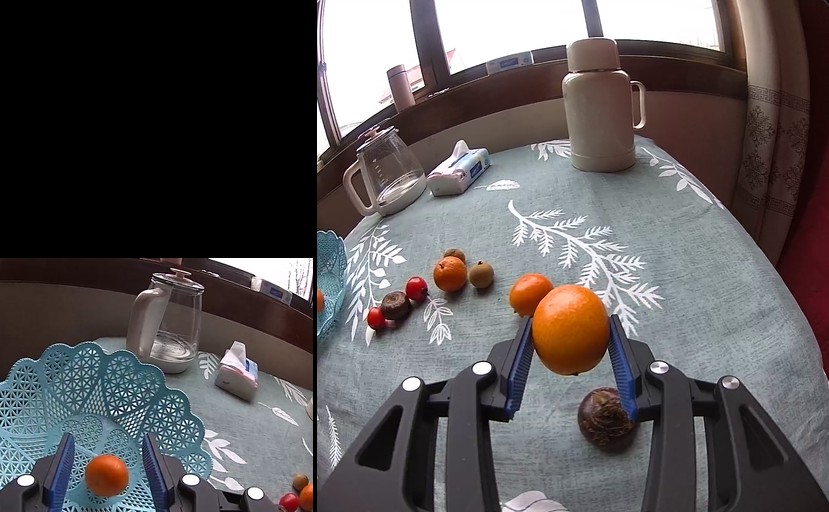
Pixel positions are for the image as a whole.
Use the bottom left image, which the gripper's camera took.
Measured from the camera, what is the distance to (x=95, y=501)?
0.570 feet

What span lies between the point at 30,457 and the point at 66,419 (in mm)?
65

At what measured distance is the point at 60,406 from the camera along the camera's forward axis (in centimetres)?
22.4

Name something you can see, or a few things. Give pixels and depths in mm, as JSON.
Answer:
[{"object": "light blue lattice basket", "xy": [52, 393], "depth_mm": 217}]

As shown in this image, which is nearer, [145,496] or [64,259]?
[145,496]

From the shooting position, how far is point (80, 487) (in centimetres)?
18.0

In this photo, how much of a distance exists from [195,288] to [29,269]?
0.55 m

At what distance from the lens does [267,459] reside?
305 millimetres

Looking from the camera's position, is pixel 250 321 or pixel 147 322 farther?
pixel 250 321

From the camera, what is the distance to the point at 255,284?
623 mm

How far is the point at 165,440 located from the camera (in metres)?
0.24

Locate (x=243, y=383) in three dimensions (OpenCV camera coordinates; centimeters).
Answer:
(18.5, -0.4, 43.6)

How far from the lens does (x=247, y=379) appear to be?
43.2cm

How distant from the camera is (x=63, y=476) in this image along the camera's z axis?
8.1 centimetres

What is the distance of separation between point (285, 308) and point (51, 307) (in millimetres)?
773

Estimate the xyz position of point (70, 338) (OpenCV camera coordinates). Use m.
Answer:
(-0.281, -0.157, 0.674)

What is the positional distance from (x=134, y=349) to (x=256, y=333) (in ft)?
1.50

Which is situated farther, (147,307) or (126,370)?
(147,307)
